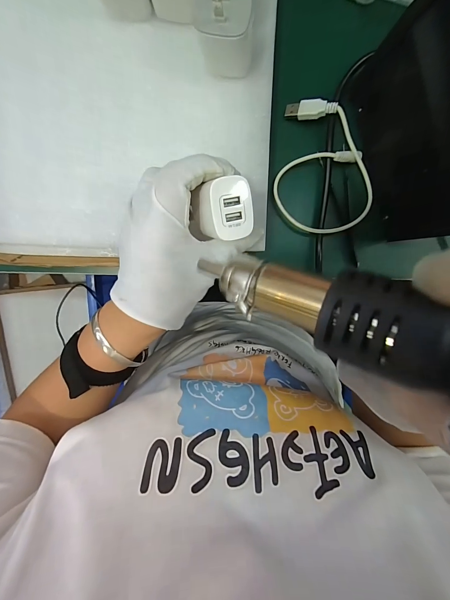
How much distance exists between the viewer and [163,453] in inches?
6.96

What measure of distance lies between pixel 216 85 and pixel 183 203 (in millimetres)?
138

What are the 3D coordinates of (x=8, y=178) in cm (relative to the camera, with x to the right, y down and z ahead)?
(-19.0, -10.6, 23.9)

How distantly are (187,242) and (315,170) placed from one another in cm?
16.3

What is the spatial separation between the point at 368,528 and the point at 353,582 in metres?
0.028

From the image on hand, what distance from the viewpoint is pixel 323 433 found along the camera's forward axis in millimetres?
195

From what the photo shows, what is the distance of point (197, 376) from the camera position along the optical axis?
0.852ft

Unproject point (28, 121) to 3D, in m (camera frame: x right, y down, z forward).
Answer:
(-0.169, -0.153, 0.234)

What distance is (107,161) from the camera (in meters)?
0.248

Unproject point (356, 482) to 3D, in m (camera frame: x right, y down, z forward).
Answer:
(0.084, 0.117, 0.175)

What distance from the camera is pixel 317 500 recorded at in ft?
0.550

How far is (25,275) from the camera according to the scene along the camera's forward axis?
28.58 inches

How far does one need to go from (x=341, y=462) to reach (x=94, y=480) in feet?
0.515

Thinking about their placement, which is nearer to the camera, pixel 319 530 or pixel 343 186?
pixel 319 530

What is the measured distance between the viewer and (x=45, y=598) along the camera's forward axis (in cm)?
12.2

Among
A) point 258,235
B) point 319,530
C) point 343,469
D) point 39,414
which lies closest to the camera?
point 319,530

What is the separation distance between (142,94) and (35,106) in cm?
9.1

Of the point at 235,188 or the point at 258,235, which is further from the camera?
the point at 258,235

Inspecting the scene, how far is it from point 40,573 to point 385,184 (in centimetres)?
35.8

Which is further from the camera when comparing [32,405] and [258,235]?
[32,405]

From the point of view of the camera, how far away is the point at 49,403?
0.816 ft

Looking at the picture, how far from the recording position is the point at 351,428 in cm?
20.3

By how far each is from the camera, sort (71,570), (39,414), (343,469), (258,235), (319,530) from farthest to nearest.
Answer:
(39,414)
(258,235)
(343,469)
(319,530)
(71,570)
